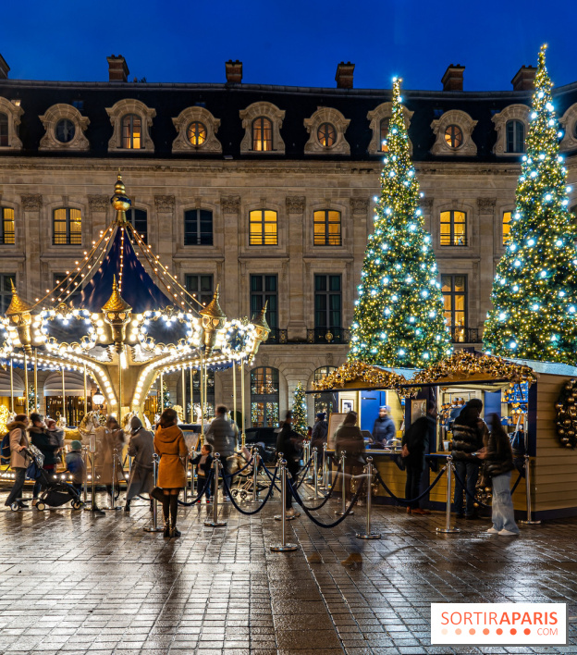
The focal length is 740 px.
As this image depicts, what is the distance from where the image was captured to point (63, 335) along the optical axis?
19.7m

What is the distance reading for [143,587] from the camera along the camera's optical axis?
6.96 metres

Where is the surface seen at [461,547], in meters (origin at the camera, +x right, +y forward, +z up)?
(2.09, 8.96, -2.65)

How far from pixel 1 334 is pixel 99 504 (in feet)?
22.2

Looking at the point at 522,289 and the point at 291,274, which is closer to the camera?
the point at 522,289

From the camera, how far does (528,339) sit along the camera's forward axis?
1778cm

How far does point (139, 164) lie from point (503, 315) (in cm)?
1890

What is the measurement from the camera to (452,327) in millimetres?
32781

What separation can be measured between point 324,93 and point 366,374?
2246 centimetres

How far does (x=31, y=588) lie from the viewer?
22.8ft

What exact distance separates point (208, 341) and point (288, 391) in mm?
16175

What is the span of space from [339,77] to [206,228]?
397 inches

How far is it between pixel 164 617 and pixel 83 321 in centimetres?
1431

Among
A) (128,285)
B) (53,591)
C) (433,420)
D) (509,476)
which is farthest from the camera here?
(128,285)

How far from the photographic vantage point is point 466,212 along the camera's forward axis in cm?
3303

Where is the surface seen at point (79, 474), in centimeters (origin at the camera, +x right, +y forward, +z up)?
(-380, 1348, -266)

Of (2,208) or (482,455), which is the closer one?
(482,455)

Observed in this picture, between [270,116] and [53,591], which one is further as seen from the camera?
[270,116]

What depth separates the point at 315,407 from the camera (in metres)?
32.4

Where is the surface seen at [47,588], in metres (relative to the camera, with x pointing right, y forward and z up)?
(-2.25, 6.94, -2.44)

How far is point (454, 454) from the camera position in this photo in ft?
37.3

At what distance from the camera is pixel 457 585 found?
6949 millimetres

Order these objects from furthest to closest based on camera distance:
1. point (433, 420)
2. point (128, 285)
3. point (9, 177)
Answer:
1. point (9, 177)
2. point (128, 285)
3. point (433, 420)
